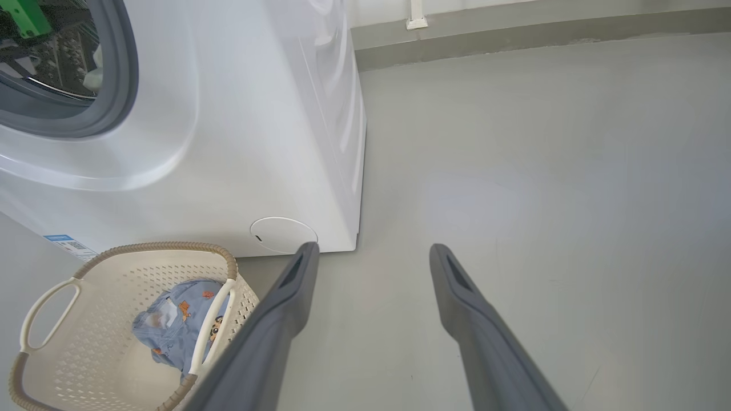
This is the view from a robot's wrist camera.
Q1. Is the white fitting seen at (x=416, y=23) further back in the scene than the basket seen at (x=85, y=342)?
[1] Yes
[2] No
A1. [1] Yes

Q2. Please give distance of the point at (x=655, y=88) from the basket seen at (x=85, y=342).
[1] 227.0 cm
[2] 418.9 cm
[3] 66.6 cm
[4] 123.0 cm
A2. [4] 123.0 cm

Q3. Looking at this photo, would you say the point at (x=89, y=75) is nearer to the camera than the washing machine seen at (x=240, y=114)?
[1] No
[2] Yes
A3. [1] No

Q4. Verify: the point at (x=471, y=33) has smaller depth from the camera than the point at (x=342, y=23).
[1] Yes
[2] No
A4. [2] No

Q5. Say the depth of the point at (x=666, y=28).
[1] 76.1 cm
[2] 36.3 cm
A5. [1] 76.1 cm

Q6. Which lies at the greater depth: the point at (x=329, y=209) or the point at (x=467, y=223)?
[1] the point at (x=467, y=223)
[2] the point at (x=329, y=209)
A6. [1] the point at (x=467, y=223)

